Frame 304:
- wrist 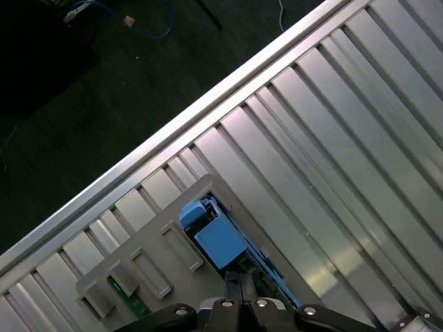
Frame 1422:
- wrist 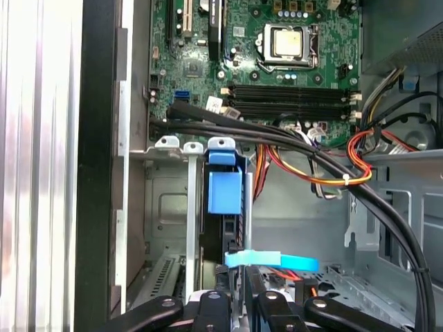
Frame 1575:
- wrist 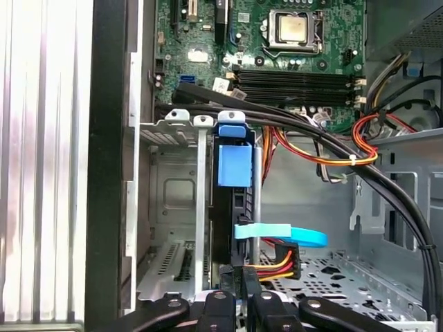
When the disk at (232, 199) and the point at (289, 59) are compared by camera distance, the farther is the point at (289, 59).
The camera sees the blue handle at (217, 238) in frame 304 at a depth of seventeen centimetres.
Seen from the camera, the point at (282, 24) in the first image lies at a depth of one hundred nineteen centimetres.
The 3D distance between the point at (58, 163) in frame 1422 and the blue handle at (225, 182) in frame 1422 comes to twenty-five centimetres.
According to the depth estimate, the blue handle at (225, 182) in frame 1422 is seventeen centimetres from the camera.
